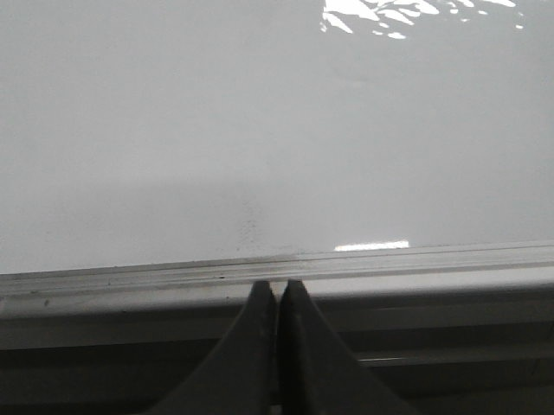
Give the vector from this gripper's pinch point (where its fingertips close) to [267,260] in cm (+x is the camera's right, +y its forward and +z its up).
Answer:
(-0.4, 7.4, 0.2)

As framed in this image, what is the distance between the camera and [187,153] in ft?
0.646

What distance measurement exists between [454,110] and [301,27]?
78 mm

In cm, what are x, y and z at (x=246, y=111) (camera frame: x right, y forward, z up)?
(-1.4, 19.7, 3.7)

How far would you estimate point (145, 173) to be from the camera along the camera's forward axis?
0.197m

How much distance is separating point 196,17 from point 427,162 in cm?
12.5

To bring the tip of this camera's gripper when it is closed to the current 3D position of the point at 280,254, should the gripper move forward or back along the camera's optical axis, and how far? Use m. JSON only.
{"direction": "forward", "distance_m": 0.073}

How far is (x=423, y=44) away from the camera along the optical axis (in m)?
0.193

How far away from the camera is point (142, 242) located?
7.68 inches

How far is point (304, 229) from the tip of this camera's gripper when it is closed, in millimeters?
76

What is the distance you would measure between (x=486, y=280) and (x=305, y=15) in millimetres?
140

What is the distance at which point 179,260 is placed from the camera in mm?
192

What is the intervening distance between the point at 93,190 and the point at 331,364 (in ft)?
0.520

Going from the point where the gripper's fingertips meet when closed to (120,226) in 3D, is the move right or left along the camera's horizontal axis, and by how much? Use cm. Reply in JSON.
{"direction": "left", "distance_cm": 7.1}

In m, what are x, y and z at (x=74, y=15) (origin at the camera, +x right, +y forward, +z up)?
(-0.097, 0.206, 0.083)

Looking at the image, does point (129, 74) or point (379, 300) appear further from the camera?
point (129, 74)

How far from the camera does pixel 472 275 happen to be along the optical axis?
17.7 centimetres

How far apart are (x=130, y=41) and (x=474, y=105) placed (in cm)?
16.0

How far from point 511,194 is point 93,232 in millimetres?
185

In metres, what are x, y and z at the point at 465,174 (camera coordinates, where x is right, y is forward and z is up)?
(0.081, 0.186, 0.007)

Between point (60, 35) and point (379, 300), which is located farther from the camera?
point (60, 35)

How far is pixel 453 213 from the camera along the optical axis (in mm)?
185

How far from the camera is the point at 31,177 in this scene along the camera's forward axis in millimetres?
201

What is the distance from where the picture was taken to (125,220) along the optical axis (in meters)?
0.196
